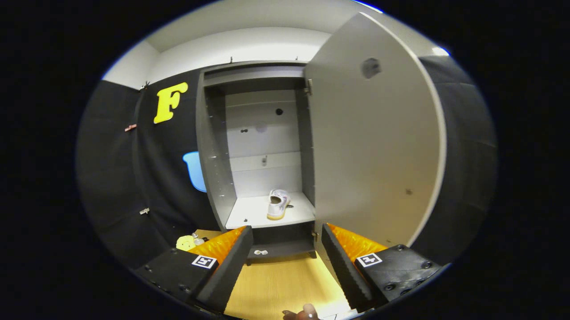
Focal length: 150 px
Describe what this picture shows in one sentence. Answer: A fisheye view from a gripper with two orange-lined jaws faces an open grey cabinet with a whitish shoe-like object inside, standing on a light wooden surface in front of dark curtains.
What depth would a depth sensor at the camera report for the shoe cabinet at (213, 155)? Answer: 46.8 centimeters
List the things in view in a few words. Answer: Gripper jaws, open cabinet, whitish shoe-like object, wooden surface, dark curtains, yellow and blue letters
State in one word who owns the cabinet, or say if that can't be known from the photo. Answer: Unknown
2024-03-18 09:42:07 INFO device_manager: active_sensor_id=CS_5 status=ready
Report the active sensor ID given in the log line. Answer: CS_5
